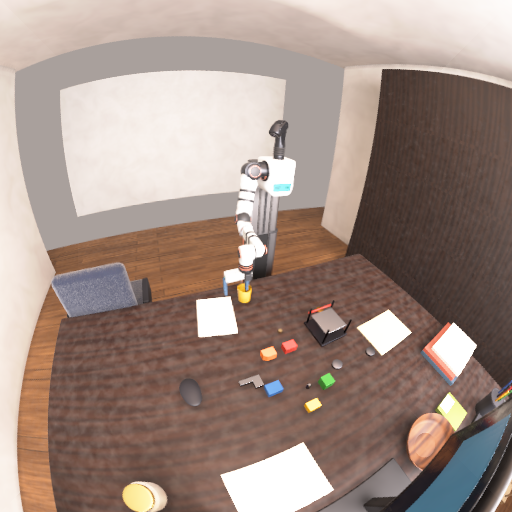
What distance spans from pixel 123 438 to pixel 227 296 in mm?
853

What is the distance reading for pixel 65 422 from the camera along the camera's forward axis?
47.6 centimetres

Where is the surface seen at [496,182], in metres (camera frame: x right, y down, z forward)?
(1.743, -0.533, 0.900)

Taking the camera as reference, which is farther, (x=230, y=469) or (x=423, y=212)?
(x=423, y=212)

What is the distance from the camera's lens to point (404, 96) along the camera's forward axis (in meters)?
1.391

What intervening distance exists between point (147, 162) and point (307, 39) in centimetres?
356.6

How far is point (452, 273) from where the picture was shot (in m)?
1.410

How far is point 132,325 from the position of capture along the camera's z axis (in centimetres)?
95.0

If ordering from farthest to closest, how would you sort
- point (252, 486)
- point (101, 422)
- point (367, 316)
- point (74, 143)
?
1. point (74, 143)
2. point (367, 316)
3. point (101, 422)
4. point (252, 486)

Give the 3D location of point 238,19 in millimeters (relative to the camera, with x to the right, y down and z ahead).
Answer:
(-161, -2176, 1256)

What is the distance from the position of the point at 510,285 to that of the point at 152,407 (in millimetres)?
2314

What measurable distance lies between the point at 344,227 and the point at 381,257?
3.966 ft

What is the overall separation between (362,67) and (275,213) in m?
2.670

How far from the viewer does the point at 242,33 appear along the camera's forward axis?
1594mm

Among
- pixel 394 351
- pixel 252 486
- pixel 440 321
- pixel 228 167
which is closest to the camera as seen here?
pixel 252 486

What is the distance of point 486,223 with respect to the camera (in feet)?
3.462

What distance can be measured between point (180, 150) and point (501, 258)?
501.2 centimetres

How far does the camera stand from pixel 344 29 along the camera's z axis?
3.937ft

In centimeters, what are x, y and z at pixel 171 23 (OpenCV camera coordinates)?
(-79.5, -218.6, 120.2)

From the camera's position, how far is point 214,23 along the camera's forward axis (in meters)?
1.321

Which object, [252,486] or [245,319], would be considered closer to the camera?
[252,486]

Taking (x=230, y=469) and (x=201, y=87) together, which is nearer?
(x=230, y=469)

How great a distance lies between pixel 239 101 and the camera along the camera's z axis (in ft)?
12.812
